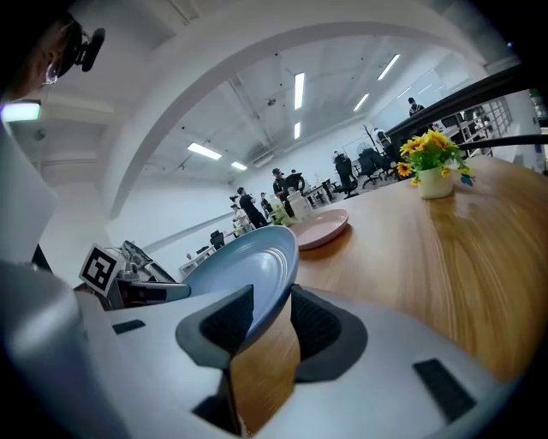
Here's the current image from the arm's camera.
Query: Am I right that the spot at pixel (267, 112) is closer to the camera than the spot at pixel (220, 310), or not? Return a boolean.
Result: false
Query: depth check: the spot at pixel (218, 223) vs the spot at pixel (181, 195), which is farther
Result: the spot at pixel (218, 223)
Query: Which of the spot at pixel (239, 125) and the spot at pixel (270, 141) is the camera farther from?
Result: the spot at pixel (270, 141)
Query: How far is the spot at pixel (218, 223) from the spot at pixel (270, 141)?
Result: 420cm
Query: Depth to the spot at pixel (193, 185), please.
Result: 407cm
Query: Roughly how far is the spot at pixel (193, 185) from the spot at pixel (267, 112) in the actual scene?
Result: 352cm
